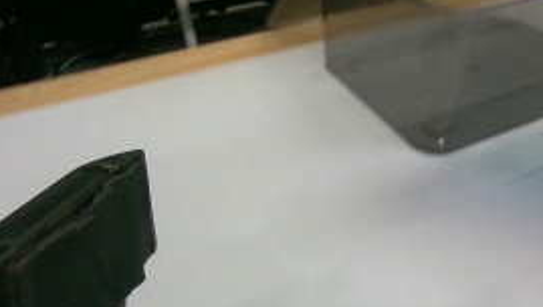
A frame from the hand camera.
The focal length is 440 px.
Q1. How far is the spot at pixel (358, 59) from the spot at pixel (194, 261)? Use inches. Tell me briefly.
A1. Straight line: 7.4 inches.

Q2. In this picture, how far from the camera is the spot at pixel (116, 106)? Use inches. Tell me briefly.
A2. Roughly 14.9 inches.

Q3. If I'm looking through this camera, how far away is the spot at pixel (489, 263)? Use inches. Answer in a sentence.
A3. It's 8.4 inches away.

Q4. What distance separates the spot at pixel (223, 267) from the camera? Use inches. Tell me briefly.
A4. Roughly 9.3 inches.

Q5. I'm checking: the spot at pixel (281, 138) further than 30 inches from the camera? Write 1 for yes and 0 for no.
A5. 0

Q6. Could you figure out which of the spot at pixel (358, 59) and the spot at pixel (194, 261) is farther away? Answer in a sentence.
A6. The spot at pixel (358, 59) is further.

